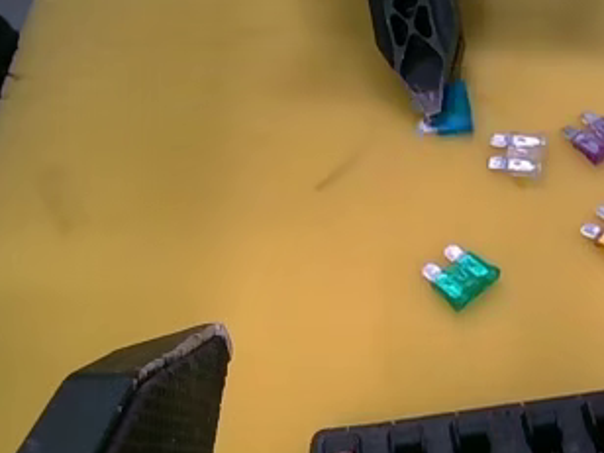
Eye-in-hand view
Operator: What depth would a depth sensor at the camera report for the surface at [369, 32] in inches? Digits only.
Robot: 11.7
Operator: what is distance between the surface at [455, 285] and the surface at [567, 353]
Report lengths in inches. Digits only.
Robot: 1.5
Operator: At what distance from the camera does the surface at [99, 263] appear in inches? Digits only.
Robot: 9.6
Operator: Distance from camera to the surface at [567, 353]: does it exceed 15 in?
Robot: Nope
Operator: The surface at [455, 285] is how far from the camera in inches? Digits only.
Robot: 8.9
